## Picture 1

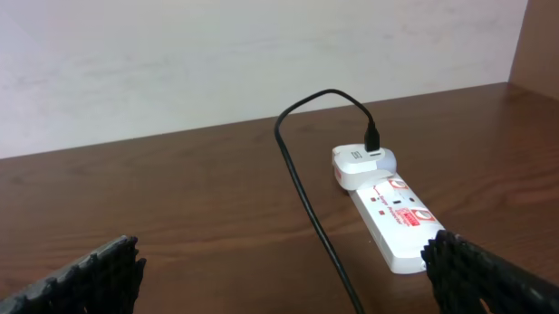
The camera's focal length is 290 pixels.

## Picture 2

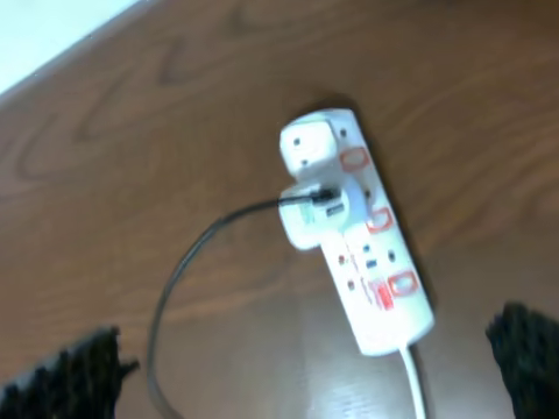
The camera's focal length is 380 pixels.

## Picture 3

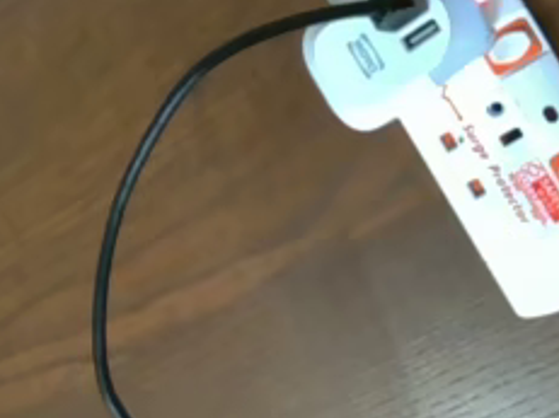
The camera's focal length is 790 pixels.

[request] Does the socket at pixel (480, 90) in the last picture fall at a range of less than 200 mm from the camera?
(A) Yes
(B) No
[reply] (B)
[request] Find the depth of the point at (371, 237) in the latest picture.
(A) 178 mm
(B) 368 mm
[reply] (B)
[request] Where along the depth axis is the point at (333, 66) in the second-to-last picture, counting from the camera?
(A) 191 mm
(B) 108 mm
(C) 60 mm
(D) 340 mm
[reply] (D)
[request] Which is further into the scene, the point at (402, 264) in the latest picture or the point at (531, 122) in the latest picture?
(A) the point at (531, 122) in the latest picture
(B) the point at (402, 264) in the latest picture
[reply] (B)
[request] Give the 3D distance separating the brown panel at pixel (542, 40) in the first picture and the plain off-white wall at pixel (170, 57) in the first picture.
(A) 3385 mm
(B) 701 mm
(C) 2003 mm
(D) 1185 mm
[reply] (B)
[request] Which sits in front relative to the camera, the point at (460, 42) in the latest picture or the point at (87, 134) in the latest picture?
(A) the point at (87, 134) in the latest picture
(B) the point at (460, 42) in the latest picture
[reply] (B)
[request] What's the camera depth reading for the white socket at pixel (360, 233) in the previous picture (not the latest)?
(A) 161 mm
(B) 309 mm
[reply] (B)
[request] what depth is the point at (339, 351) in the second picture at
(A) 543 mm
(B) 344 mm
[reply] (B)
